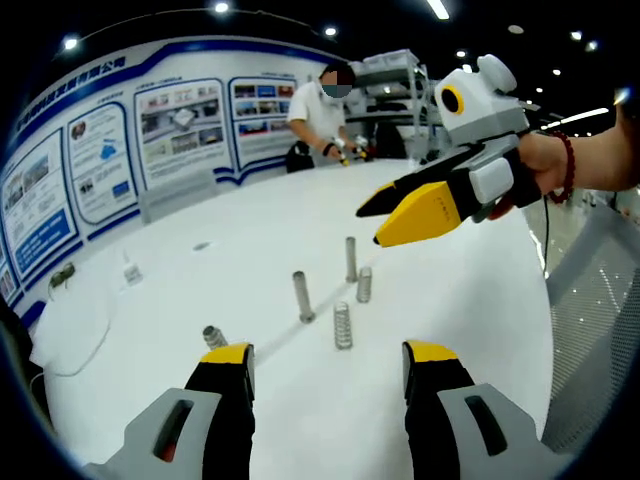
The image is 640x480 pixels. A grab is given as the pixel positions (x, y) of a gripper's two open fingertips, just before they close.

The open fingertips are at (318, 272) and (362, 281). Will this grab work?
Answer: No

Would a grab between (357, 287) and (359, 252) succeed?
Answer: Yes

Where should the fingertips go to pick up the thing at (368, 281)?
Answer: [[340, 265], [363, 264]]

